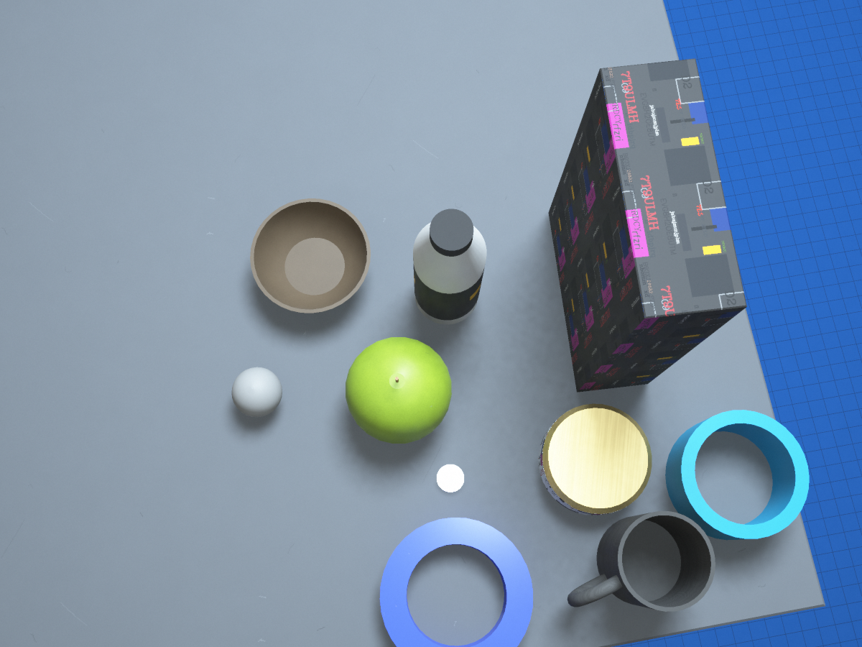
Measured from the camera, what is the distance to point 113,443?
0.754m

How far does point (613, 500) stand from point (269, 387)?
0.915 feet

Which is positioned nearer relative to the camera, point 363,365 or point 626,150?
point 626,150

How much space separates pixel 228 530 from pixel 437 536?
167 mm

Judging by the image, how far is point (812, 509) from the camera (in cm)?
167.2

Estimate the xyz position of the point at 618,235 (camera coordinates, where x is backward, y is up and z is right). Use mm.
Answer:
(-568, 54, 114)

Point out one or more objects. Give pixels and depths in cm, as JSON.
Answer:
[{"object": "box", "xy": [642, 228], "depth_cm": 54.1}]

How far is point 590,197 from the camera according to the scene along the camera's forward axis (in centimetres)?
63.3

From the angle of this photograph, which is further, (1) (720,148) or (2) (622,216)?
(1) (720,148)

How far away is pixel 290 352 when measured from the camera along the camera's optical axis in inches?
30.43

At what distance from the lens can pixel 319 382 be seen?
767mm

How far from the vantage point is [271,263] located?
2.552ft

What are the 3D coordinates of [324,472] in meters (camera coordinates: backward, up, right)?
(-0.749, -0.120, -0.086)

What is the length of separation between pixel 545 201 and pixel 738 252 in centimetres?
109.8

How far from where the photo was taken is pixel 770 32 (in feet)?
6.246

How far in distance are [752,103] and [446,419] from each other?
1.374 m

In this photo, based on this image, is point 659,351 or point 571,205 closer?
point 659,351

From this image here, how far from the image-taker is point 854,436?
1.704 metres
